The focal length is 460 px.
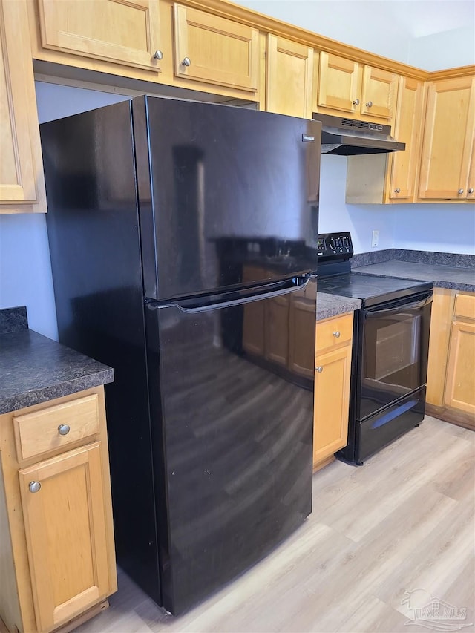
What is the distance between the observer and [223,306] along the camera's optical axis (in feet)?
4.73

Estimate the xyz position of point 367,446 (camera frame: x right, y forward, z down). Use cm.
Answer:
(69, 246, 69)

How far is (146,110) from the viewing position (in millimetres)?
1175

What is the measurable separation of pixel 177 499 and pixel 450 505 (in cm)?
140

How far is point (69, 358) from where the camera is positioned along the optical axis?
4.78ft

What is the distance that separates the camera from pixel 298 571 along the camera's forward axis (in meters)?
1.78

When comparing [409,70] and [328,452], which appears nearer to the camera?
[328,452]

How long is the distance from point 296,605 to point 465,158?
259cm

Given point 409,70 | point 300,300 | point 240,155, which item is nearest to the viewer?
point 240,155

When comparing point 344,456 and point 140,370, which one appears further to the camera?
point 344,456

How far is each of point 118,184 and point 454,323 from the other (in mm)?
2196

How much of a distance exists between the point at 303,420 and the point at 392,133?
188 cm

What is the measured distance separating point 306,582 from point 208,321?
108cm

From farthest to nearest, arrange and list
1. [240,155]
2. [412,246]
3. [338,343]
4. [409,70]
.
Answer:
[412,246] > [409,70] > [338,343] > [240,155]

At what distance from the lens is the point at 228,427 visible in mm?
1542

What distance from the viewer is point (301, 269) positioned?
170 cm

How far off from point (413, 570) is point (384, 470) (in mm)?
676

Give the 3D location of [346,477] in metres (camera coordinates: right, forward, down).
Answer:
(0.56, 2.36, 0.82)

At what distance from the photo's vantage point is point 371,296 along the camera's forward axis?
7.48ft

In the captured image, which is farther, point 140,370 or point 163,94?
point 163,94

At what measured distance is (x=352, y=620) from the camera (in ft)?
5.14

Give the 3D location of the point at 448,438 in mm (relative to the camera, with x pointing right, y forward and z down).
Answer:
(1258, 2750, 725)

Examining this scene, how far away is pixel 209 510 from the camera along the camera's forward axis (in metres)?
1.55
